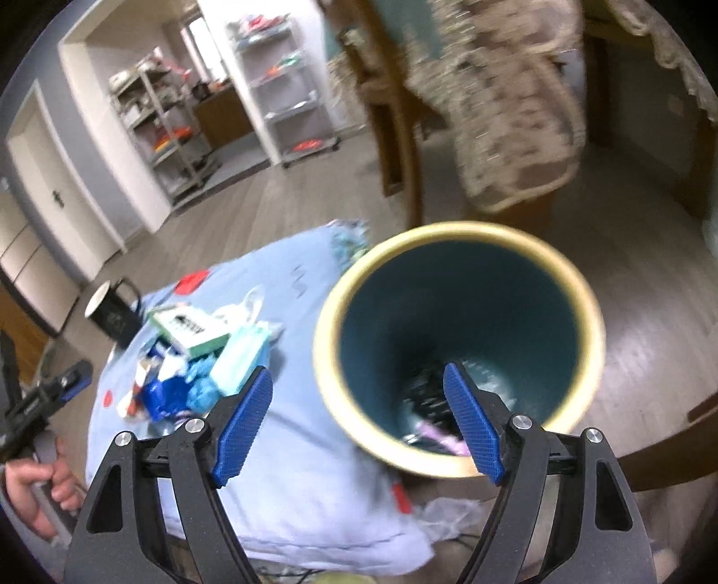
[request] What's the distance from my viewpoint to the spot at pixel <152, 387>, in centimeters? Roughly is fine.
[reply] 22
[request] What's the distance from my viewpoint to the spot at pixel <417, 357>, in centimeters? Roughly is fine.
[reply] 42
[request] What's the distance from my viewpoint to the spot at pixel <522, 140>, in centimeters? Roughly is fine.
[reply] 19
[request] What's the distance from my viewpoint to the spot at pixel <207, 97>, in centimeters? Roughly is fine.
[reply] 239
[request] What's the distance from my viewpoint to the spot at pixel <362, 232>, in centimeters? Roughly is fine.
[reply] 47
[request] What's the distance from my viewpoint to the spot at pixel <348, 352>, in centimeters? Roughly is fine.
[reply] 27
